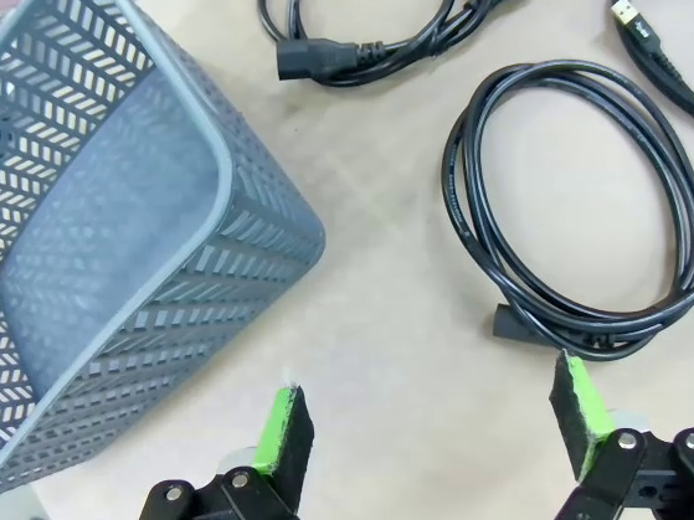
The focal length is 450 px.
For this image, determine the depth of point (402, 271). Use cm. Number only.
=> 24.0
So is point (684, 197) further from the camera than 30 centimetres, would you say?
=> Nope
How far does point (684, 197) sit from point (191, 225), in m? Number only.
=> 0.295
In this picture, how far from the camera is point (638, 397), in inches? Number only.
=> 7.8
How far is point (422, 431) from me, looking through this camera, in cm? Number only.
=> 22.8
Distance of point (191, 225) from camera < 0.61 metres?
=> Yep
